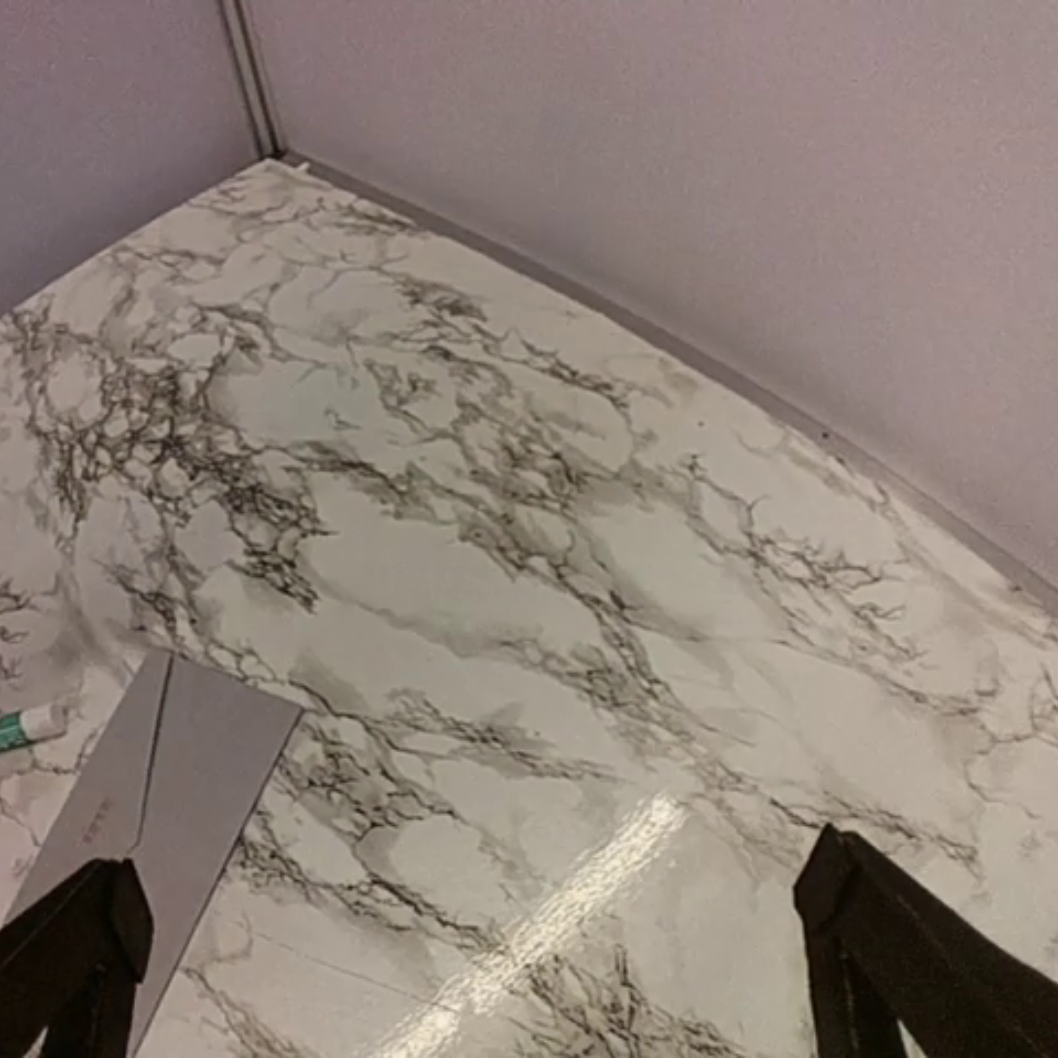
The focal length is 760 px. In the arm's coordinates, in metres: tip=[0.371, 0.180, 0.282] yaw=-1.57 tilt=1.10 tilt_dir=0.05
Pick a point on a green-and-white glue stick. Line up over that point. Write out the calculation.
Green-and-white glue stick: at (16, 728)
Going straight down, the gripper lands at: (515, 986)
Error right in the image ~ -0.301 m
Error up in the image ~ 0.135 m
Image right, in the arm's axes = (cos(yaw), sin(yaw)) = (cos(-1.57), sin(-1.57)) = (0.001, -1.000)
Image up, in the arm's axes = (-sin(yaw), cos(yaw)) = (1.000, 0.001)
Move = error right * image right + error up * image up = -0.301 * (0.001, -1.000) + 0.135 * (1.000, 0.001) = (0.135, 0.301) m
New position = tip + move = (0.371, 0.180) + (0.135, 0.301) = (0.506, 0.481) m
Distance to move = sqrt(0.135**2 + 0.301**2) = 0.330 m
Already lined up (within 0.02 m)? 0.330 >= 0.02, so no
